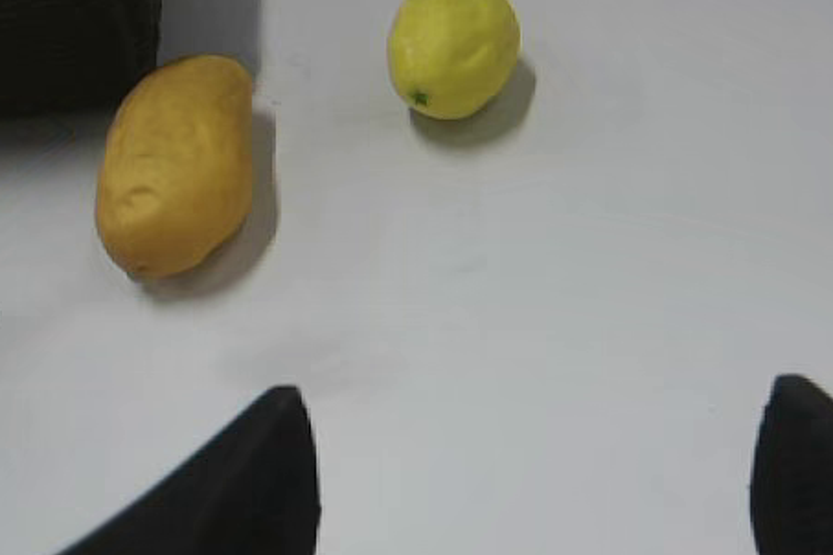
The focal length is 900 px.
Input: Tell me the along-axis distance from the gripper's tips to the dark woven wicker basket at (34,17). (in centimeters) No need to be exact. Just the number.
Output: 35
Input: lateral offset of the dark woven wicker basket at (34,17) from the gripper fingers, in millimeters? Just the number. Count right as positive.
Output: -236
